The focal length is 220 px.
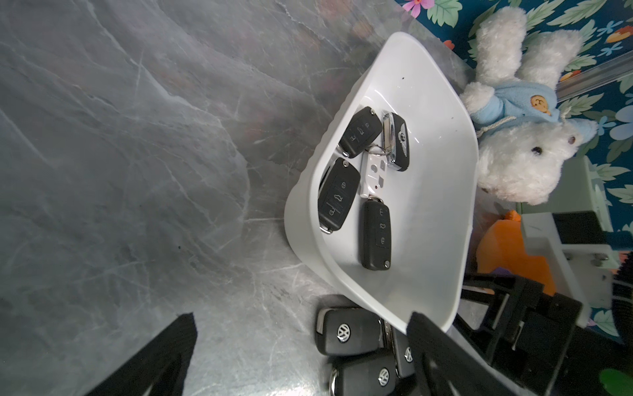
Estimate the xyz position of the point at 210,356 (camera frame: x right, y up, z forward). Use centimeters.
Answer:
(-6.3, -9.6, 14.5)

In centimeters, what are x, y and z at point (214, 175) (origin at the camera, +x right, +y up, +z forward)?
(-6.9, 1.7, 16.7)

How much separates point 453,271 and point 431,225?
0.06 m

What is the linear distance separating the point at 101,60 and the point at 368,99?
9.57 inches

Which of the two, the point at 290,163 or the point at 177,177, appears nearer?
the point at 177,177

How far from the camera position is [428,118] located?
277 millimetres

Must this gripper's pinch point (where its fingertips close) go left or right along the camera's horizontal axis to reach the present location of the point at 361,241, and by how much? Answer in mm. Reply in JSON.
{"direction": "right", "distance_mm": 55}

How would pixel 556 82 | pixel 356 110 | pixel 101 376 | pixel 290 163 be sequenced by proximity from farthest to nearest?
pixel 556 82 > pixel 356 110 > pixel 290 163 > pixel 101 376

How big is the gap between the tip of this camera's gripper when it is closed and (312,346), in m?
0.11

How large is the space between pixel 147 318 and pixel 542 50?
0.67 meters

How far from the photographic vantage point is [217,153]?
0.17 metres

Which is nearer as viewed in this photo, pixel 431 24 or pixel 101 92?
pixel 101 92

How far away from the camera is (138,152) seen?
14.6cm

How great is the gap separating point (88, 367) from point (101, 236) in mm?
65

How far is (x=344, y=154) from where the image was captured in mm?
227

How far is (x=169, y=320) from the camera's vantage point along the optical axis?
0.14 meters

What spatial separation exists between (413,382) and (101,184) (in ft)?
0.98

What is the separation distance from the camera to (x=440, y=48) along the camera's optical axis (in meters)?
0.41

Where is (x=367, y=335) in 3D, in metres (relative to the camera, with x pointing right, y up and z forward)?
(0.054, -0.111, 0.192)

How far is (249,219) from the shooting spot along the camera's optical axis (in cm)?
17.5

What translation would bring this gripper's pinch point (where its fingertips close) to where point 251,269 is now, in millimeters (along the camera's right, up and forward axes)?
(-42, 1, 73)

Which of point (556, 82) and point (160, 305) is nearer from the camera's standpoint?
point (160, 305)

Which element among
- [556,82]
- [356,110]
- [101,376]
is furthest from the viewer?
[556,82]

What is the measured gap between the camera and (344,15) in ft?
0.93

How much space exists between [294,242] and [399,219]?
5.91 inches

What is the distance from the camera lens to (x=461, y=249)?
0.653ft

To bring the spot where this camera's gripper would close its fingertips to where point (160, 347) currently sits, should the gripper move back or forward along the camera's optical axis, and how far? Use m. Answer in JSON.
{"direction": "back", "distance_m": 0.021}
